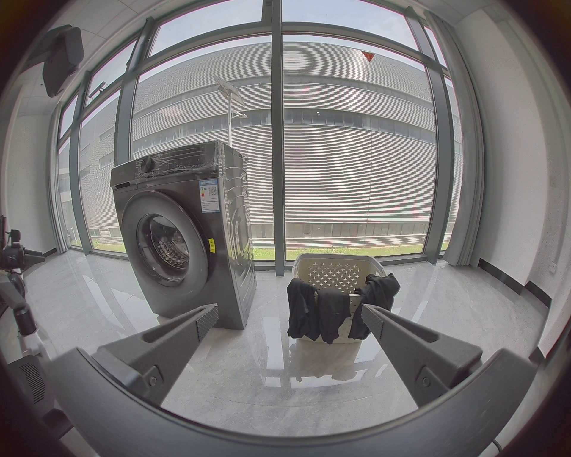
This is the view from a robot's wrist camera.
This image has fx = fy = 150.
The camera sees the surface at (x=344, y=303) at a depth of 48 centimetres.
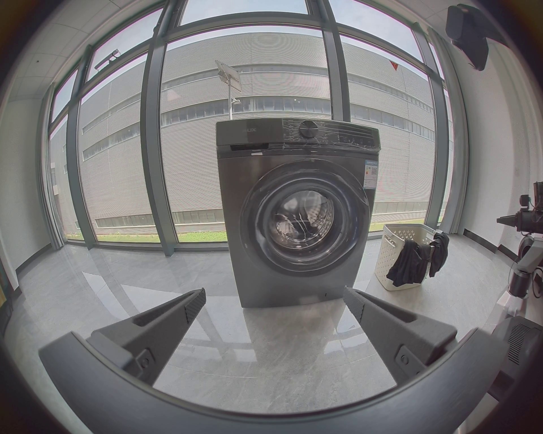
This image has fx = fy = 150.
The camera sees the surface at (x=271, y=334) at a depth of 55 centimetres.
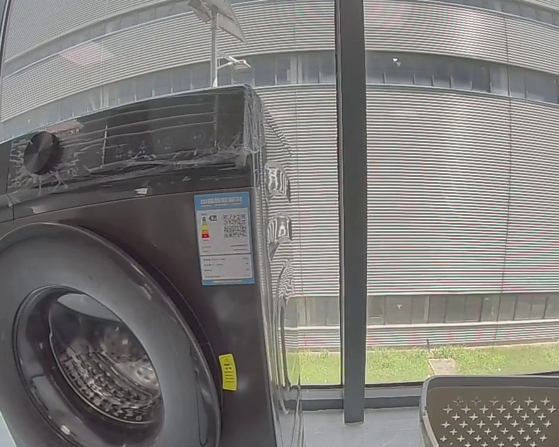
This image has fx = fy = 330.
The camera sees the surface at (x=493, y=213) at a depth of 96 centimetres.
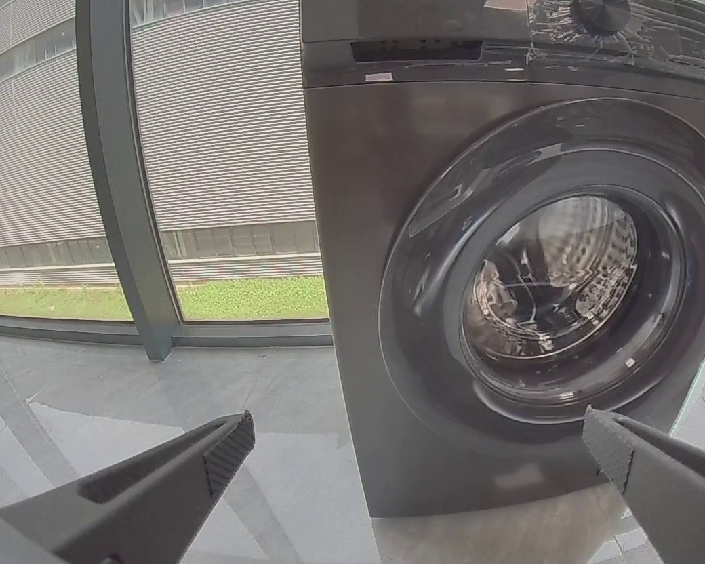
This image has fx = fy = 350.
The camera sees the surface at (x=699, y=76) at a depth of 23 centimetres.
